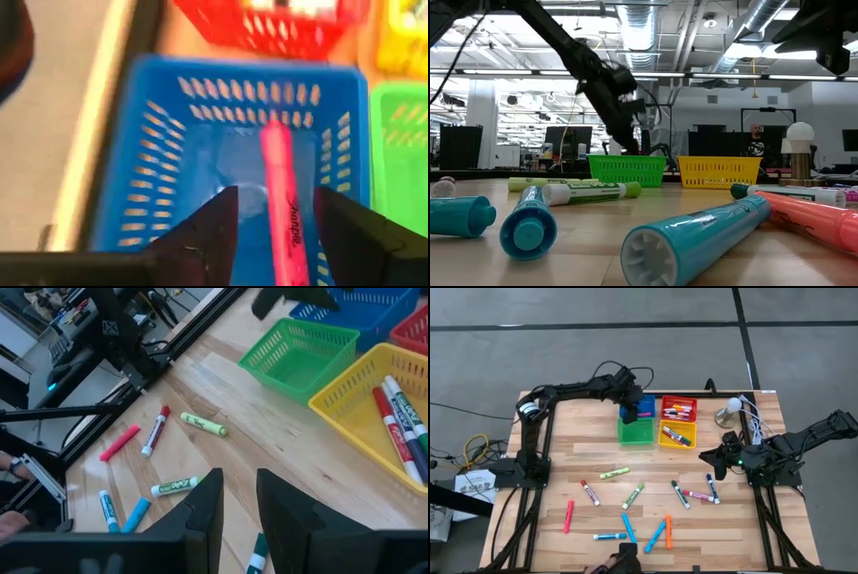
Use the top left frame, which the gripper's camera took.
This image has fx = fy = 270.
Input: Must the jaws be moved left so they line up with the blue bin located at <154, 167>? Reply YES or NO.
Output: YES
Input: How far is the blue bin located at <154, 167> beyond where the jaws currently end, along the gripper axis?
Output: It's 1.6 in.
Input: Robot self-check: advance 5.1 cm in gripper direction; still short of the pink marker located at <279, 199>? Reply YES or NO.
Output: NO
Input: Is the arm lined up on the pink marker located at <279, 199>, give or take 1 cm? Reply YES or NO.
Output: NO
